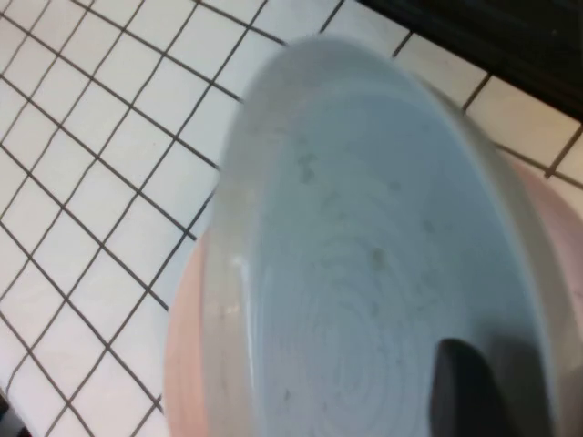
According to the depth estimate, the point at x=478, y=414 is 8.3 centimeters from the camera.
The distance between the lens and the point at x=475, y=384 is 9.2 centimeters.
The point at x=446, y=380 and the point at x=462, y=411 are 1.2 centimeters apart.
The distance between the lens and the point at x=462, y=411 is 8.4 centimeters.
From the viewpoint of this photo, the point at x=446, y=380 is 9.6 centimeters away.
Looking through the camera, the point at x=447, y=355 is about 10.4 centimeters away.
